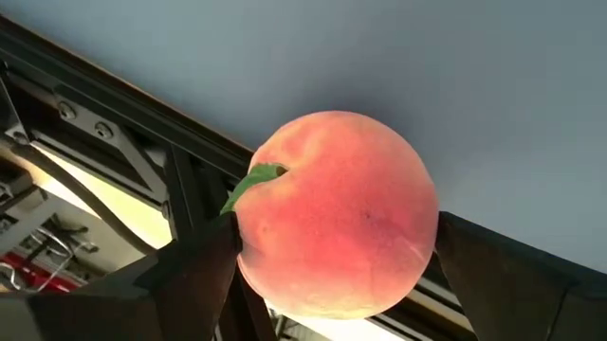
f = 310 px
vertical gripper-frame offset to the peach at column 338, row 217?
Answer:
Roughly 0.012 metres up.
